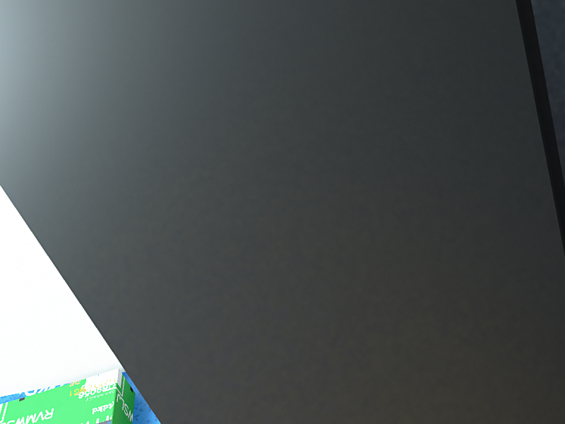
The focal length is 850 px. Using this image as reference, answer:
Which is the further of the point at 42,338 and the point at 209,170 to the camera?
the point at 42,338

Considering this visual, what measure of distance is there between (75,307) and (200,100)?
21.03 inches

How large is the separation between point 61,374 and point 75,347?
0.150 feet

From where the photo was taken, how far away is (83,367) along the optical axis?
2.761ft

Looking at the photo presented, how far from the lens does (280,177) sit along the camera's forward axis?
0.311 meters

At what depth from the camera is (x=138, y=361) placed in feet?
1.341

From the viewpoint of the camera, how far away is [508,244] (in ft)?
1.009

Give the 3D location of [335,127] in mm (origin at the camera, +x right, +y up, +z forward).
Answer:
(18, 29, 291)

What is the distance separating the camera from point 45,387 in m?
0.864

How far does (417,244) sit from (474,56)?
0.273ft

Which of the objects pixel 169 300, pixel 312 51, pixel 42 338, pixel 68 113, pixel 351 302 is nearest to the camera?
pixel 312 51

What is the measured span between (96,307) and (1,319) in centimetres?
45.8

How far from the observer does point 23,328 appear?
2.662 feet

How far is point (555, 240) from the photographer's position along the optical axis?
302 mm

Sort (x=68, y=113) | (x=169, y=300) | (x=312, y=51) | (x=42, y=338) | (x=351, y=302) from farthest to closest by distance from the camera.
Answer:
(x=42, y=338)
(x=169, y=300)
(x=351, y=302)
(x=68, y=113)
(x=312, y=51)

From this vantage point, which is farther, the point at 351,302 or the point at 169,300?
the point at 169,300

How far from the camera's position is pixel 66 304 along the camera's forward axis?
0.788 m

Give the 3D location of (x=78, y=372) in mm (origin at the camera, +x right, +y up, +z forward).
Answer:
(-203, -160, 847)

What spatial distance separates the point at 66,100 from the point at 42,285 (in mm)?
495

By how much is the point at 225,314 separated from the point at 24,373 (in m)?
0.548

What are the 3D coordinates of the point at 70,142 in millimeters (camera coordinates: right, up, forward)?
(-81, 26, 324)

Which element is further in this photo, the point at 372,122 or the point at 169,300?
the point at 169,300

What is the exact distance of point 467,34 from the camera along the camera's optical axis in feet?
0.843
